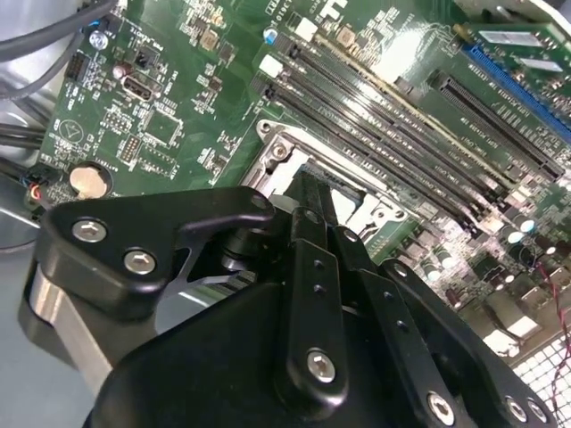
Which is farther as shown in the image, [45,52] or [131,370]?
[45,52]

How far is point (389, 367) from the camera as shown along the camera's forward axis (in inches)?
2.85

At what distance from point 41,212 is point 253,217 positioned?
0.546 ft

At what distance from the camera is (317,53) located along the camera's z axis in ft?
0.539

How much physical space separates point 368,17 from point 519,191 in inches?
4.66

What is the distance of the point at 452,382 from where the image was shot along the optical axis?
0.299ft

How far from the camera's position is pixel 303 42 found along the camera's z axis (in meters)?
0.154

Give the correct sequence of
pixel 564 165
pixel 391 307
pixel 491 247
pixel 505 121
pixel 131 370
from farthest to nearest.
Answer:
1. pixel 491 247
2. pixel 564 165
3. pixel 505 121
4. pixel 391 307
5. pixel 131 370

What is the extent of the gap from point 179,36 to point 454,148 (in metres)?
0.153

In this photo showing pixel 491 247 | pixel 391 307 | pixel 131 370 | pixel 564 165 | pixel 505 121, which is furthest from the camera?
pixel 491 247

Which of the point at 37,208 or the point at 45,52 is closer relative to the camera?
the point at 45,52

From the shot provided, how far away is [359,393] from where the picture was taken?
0.069 metres

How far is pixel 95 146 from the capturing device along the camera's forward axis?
7.60 inches

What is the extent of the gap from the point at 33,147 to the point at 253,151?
5.07 inches

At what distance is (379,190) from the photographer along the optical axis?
0.204m

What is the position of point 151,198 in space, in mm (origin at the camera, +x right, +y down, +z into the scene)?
(-34, -3, 89)

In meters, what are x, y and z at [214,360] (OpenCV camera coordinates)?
(-0.012, 0.026, 0.062)

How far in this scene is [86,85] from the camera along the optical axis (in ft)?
0.581

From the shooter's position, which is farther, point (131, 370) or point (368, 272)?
point (368, 272)

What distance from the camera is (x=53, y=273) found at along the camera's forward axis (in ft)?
0.220

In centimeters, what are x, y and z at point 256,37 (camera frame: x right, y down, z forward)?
(-1.3, -8.4, 16.7)

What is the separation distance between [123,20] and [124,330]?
6.09 inches

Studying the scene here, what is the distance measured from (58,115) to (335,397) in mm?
197
